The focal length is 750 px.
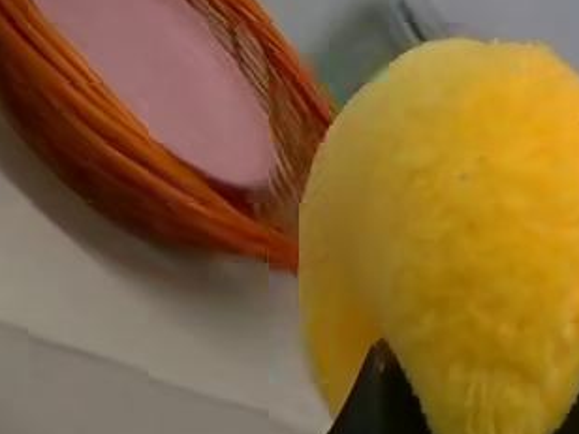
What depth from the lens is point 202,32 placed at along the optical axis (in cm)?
48.1

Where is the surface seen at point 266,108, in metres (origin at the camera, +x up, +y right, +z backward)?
(0.070, -0.014, -0.494)

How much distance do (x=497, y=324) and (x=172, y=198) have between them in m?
0.282

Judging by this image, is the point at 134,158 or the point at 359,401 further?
the point at 134,158

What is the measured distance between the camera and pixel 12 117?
349mm

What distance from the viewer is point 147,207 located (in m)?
0.351

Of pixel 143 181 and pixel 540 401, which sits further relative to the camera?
pixel 143 181

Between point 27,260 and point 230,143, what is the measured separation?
0.511ft

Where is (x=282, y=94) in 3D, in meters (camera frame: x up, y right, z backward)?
(0.082, -0.003, -0.517)

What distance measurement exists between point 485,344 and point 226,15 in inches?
18.45

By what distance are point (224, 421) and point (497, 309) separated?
0.276 meters

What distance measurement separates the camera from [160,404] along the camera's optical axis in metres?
0.301

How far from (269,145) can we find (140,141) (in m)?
0.149

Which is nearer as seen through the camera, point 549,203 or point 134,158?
point 549,203

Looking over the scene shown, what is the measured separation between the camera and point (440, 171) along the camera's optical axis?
7.1cm

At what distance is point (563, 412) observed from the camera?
0.063 m

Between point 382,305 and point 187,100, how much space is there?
1.194 ft

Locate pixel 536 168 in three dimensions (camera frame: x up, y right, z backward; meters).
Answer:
(0.005, 0.023, -0.068)

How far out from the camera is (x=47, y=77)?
0.324m

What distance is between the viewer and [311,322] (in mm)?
107

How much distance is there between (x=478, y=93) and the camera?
0.248 feet
